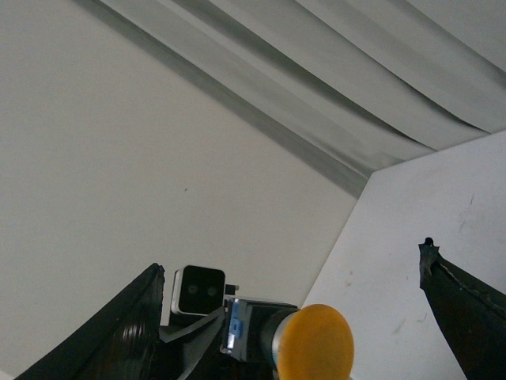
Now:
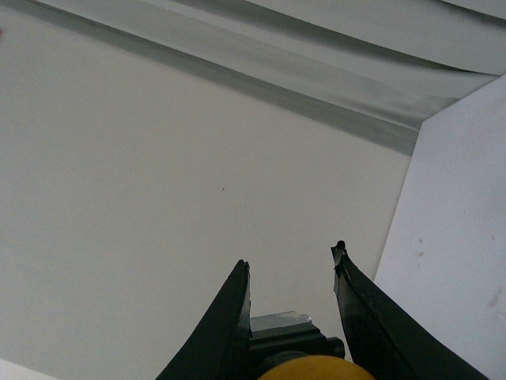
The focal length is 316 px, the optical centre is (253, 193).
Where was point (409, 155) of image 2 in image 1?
[356, 198]
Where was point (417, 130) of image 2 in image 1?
[366, 178]
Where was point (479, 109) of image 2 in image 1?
[417, 173]
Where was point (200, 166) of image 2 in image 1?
[169, 163]
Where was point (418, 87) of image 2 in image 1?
[375, 142]
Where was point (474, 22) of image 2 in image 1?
[425, 104]
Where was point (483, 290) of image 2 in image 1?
[391, 320]
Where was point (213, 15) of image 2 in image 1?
[218, 33]
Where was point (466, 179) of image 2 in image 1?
[397, 227]
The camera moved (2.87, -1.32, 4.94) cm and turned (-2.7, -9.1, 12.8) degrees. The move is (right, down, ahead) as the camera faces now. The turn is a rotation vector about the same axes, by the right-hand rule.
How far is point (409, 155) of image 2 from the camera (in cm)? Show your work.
Match in image 1: (356, 198)
Lens distortion: small
Corrected for the turn = (356, 198) rotated by (2.7, 9.1, -12.8) degrees = (412, 153)
Parallax in x = 412 - 409 = 3 px, too small to triangulate
Estimated depth ≈ 79.8 cm
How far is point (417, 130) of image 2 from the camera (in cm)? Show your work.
Match in image 1: (366, 178)
Lens distortion: small
Corrected for the turn = (366, 178) rotated by (2.7, 9.1, -12.8) degrees = (418, 129)
Parallax in x = 418 - 417 = 1 px, too small to triangulate
Estimated depth ≈ 79.6 cm
